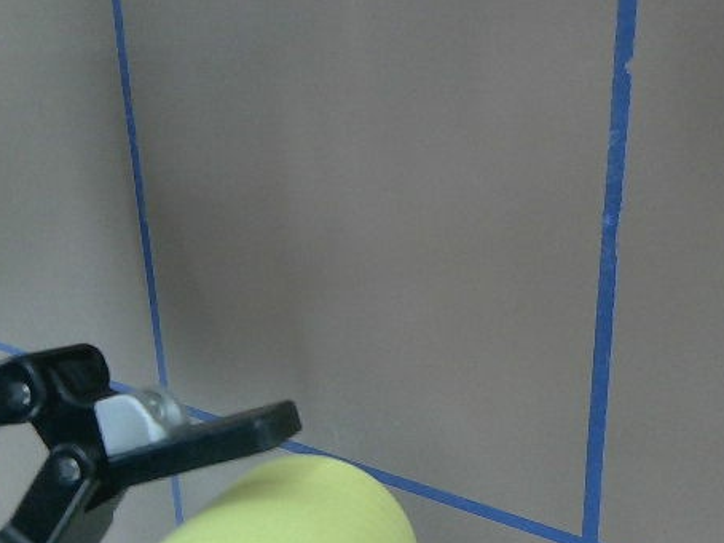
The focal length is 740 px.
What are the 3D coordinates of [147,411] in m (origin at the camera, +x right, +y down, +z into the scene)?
(-0.059, 0.038, 0.201)

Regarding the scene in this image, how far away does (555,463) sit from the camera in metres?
0.467

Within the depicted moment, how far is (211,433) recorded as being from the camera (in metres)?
0.190

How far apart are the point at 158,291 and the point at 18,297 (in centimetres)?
24.3

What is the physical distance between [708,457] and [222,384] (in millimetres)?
390

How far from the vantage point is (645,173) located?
38.9 cm

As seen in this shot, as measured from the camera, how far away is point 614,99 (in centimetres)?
38.8

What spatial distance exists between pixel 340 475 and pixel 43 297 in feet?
2.215

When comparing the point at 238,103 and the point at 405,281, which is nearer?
the point at 405,281

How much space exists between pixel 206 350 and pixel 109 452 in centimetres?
44.4

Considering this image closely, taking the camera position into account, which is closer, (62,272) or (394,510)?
(394,510)

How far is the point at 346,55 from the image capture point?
47.7 cm

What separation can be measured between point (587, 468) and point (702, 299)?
0.132m

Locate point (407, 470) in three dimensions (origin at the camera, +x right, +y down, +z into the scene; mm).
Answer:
(34, 147, 542)

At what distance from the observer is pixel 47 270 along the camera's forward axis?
75.4 cm

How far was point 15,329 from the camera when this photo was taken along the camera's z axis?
2.702 ft

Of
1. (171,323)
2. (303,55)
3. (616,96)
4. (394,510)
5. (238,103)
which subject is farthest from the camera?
(171,323)

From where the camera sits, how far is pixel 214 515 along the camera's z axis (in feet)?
0.512

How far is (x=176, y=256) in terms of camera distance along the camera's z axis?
0.629 m

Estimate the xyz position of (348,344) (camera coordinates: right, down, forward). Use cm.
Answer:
(-1.0, 5.4, 54.2)

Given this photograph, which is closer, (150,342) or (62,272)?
(150,342)

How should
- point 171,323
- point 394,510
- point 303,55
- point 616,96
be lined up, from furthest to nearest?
point 171,323 > point 303,55 > point 616,96 > point 394,510

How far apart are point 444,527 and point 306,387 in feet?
0.484
